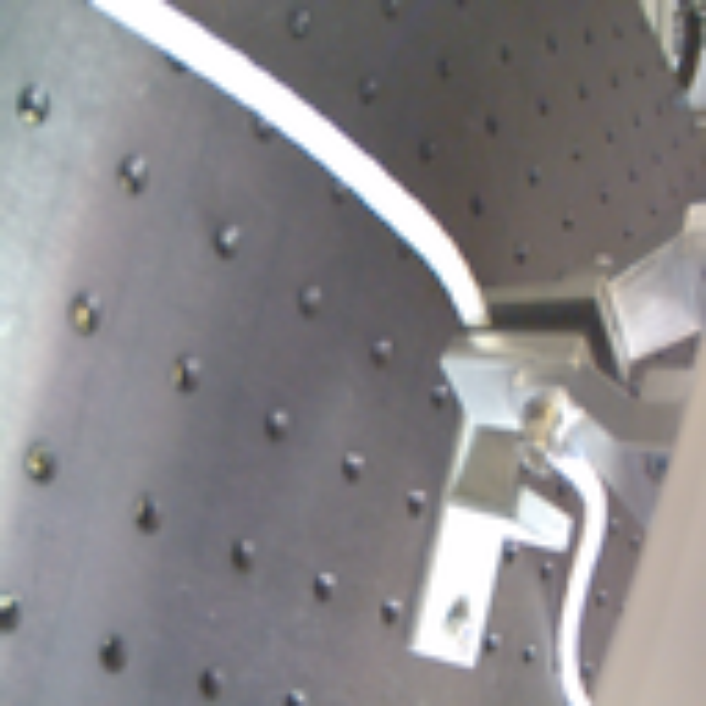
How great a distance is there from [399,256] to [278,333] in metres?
0.045

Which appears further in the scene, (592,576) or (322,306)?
(592,576)

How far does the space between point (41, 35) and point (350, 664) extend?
0.138 meters

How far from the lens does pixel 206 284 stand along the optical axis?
0.127 meters

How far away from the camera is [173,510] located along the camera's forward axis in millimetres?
121

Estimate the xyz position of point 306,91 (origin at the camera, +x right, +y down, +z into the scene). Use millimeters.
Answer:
(-11, -50, 143)

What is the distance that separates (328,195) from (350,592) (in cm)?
7.9

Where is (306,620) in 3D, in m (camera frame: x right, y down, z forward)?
(-0.011, 0.051, 0.141)

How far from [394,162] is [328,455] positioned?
0.064m

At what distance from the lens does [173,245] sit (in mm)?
122

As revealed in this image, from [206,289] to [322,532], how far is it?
0.054 meters

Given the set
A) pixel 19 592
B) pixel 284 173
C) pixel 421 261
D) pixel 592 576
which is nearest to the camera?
pixel 19 592

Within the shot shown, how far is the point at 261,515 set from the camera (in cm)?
13.4

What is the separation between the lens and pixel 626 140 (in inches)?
9.84

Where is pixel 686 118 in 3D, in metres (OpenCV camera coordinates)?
(0.208, -0.108, 0.307)

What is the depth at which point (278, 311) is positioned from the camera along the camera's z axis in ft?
0.452

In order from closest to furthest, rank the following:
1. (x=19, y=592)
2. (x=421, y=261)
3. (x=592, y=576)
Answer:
1. (x=19, y=592)
2. (x=421, y=261)
3. (x=592, y=576)

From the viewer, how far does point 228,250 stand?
0.436ft

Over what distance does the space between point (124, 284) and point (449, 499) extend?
0.104 metres

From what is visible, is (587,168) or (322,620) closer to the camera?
(322,620)

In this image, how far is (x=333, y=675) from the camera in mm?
145

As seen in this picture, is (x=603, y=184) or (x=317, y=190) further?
(x=603, y=184)

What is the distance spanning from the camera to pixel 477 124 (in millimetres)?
183
